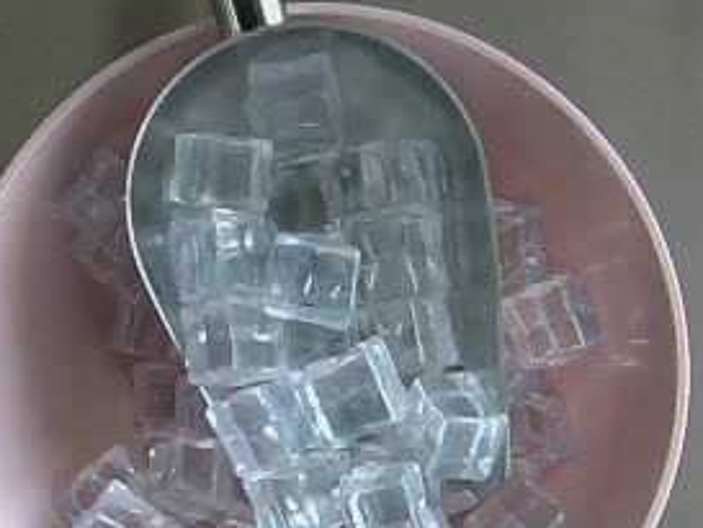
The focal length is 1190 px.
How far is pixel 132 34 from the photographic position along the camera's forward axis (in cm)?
43.5

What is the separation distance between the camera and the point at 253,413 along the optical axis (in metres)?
0.324

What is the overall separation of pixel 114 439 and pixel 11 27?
158mm

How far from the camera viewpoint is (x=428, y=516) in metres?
0.324

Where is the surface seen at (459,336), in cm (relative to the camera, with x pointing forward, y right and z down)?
(33.5, 3.0, 2.0)

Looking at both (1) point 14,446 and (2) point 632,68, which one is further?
(2) point 632,68

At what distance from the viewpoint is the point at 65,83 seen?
43.0 cm

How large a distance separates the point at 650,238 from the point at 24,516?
0.190m

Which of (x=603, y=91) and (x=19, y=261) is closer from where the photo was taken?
(x=19, y=261)

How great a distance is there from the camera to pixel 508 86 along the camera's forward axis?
34.2 centimetres

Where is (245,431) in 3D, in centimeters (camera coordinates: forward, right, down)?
(32.5, -2.9, 4.6)

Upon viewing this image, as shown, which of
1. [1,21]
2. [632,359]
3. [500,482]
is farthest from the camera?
[1,21]

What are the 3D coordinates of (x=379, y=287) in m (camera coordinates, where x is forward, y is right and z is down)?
(0.333, 0.008, 0.007)

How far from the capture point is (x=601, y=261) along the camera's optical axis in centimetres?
35.7

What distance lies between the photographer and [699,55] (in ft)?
1.456

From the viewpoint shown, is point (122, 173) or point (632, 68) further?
point (632, 68)

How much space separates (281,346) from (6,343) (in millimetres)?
81

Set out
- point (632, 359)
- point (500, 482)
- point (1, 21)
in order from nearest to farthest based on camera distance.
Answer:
point (500, 482)
point (632, 359)
point (1, 21)

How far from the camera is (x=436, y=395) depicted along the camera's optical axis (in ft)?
1.080

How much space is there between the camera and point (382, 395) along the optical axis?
322mm

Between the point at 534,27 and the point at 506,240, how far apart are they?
0.344 feet

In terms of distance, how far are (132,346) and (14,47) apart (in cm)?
12.5

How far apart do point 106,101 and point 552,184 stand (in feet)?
0.430
